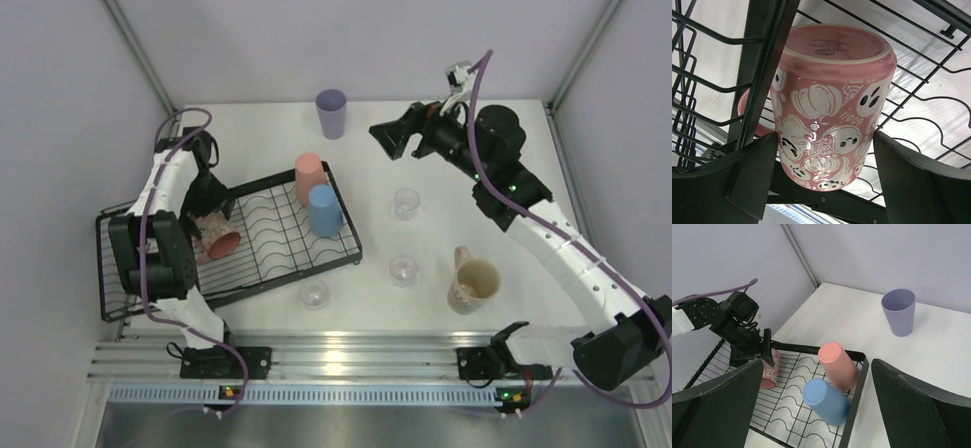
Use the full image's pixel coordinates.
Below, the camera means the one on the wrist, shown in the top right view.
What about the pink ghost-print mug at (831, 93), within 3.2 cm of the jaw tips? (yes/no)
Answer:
No.
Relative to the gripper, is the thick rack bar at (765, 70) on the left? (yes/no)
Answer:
Yes.
